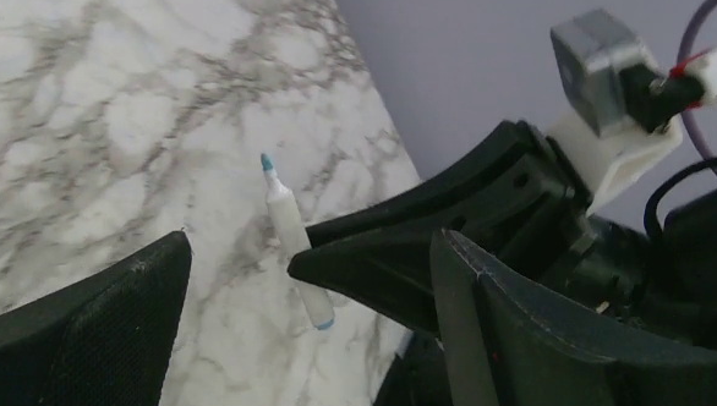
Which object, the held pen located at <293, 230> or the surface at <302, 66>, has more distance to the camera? surface at <302, 66>
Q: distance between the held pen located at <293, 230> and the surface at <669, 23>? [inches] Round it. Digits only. 22
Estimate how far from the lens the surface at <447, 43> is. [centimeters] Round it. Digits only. 70
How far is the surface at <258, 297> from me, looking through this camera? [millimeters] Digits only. 429
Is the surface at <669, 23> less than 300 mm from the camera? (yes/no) no
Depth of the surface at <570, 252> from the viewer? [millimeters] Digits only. 223
